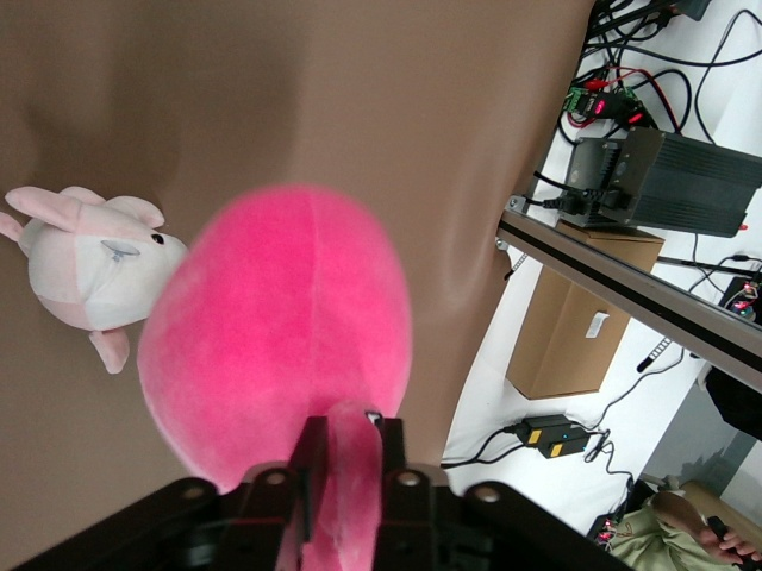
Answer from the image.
How far must the jaws travel forward to reach the level of the pink toy at x=279, y=326 in inches? No need to be exact.

1 inch

Does the hand have to go higher or lower in its camera image to point at the pink toy at x=279, y=326?

up

